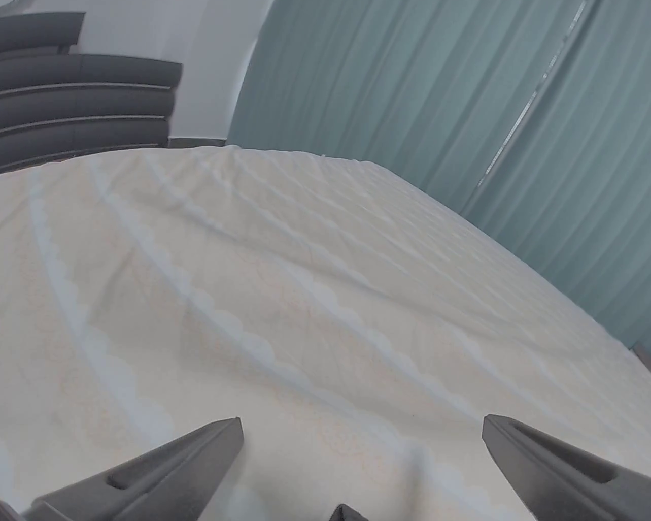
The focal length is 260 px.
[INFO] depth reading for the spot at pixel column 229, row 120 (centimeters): 181.0
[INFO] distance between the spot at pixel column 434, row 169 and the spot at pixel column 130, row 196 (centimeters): 130.6
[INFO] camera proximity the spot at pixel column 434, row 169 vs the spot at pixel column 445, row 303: spot at pixel column 445, row 303
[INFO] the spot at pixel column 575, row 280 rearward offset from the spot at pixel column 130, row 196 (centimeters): 71.8
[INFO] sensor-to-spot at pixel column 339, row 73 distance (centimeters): 136.3
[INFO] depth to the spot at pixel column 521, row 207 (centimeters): 104.6
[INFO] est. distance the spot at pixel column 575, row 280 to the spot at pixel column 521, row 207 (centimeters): 47.3
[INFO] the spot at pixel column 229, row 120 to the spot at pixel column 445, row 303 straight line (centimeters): 205.5
